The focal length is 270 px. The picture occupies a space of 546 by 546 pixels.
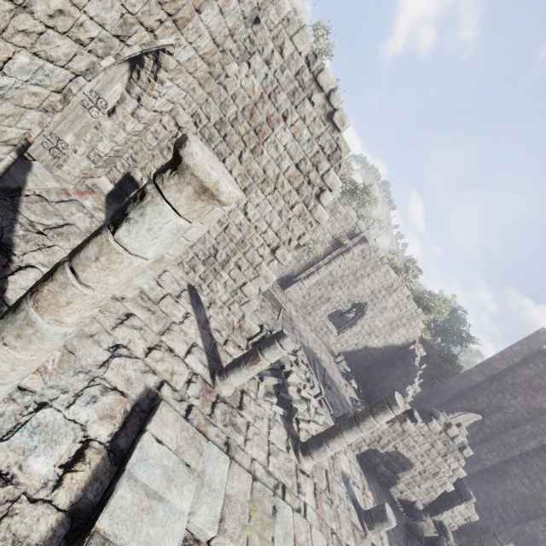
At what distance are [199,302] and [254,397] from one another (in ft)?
11.0

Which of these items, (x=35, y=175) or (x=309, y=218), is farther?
(x=309, y=218)

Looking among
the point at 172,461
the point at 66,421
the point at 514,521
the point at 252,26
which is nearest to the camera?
the point at 66,421

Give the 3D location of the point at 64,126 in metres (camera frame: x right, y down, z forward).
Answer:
(-4.67, -3.28, 6.12)

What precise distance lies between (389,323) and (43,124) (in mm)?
21088

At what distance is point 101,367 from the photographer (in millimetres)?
4707

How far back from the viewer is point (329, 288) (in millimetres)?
19516

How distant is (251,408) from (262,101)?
27.7 ft

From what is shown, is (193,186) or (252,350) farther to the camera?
(252,350)

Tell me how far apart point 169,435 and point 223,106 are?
7.91m

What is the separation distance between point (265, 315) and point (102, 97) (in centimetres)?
985

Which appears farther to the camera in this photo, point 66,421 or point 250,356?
point 250,356

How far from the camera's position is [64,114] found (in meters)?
6.02

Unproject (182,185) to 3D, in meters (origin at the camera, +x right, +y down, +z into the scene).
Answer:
(-0.66, -0.64, 2.00)

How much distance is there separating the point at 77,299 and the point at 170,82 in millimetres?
6049

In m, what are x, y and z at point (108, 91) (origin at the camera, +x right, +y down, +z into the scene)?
(-3.58, -3.96, 5.96)

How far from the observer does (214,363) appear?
291 inches

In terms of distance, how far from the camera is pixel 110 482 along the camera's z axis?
371cm

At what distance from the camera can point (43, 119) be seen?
15.0 ft

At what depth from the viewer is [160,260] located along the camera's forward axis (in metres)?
5.83

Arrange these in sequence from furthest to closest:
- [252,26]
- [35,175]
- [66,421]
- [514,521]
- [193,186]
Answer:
[514,521] > [252,26] > [35,175] > [66,421] > [193,186]

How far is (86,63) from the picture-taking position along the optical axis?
14.0 ft

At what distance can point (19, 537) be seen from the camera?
282 cm
